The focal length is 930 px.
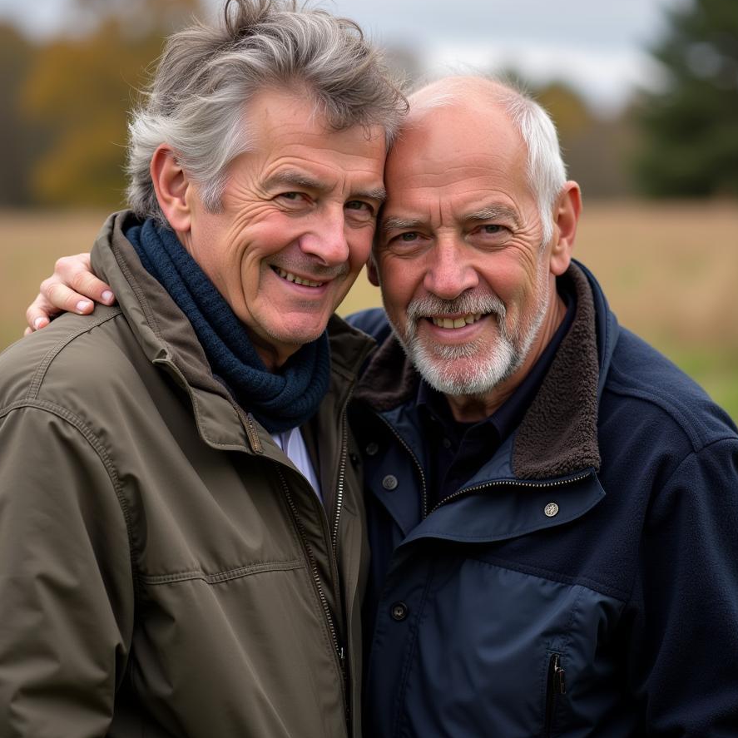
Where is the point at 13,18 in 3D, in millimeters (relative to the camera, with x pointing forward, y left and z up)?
(43229, 16461, 16232)

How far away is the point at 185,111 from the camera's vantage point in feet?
7.93

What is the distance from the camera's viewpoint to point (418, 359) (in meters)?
2.80

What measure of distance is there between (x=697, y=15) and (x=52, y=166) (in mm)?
25440

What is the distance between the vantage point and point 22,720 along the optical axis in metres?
1.78

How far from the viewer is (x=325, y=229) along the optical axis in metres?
2.50

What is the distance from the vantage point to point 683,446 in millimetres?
2296

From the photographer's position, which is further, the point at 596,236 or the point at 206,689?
the point at 596,236

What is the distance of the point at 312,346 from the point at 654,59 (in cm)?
3799

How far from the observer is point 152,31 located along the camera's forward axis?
122 feet

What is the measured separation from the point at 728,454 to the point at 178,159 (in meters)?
1.60

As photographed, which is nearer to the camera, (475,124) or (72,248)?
(475,124)

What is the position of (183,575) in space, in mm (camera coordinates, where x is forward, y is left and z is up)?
(2018, 399, -444)

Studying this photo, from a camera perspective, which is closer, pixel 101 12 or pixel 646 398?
pixel 646 398

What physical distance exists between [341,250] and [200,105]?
1.70 feet

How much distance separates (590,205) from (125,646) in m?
25.9

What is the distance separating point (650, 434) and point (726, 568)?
368mm

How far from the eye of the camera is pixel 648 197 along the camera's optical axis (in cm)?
3702

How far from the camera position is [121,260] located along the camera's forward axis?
2.35 meters

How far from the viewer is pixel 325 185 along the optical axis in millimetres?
2453

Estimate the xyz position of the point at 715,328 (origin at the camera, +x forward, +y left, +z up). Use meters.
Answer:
(10.20, -3.78, 0.45)

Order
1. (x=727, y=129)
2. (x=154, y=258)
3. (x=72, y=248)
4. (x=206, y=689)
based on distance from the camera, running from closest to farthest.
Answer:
(x=206, y=689) < (x=154, y=258) < (x=72, y=248) < (x=727, y=129)

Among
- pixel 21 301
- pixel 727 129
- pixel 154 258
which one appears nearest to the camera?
pixel 154 258
